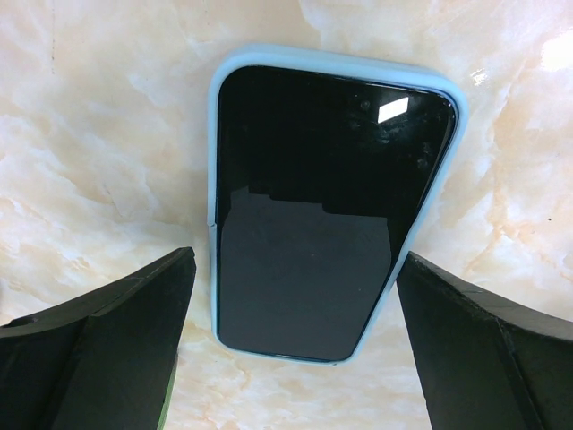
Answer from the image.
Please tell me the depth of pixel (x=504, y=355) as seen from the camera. around 7.2 cm
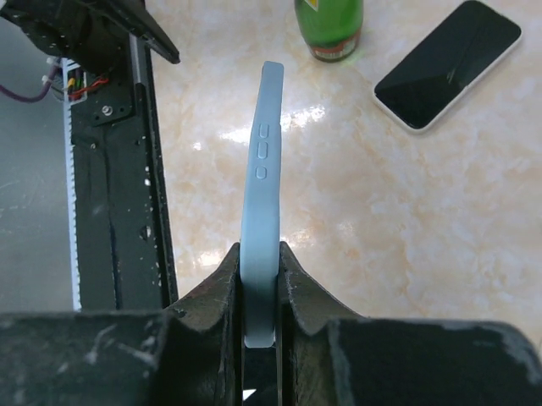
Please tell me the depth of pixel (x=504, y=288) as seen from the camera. around 31.0 cm
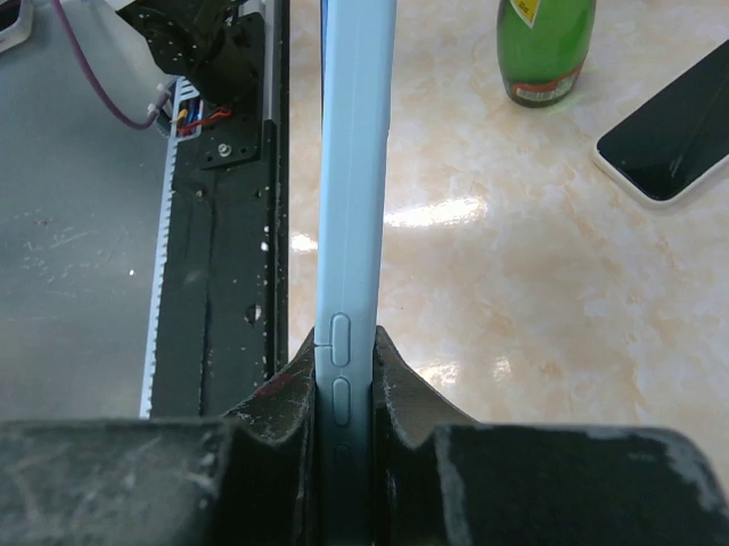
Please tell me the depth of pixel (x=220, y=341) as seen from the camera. around 40.6 cm
